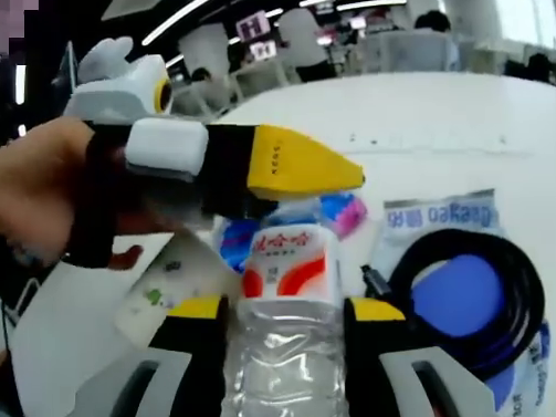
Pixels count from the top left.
Which is closer: the surface at (404,177), the surface at (415,221)?
the surface at (415,221)
Please tell me the depth of the surface at (189,95) as seen from the camera. (in cm)
169.8 cm
depth of the surface at (115,308)
(in cm)
18.6 cm
Can you tell how far the surface at (329,235) is from the camera in cm?
11.5 cm
What's the depth of the surface at (363,252) in this frame in cm?
16.4 cm
Say the depth of the surface at (188,313). (in cm)
8.5 cm
The surface at (189,95) from the surface at (415,221), distance in cm?
200.3 cm
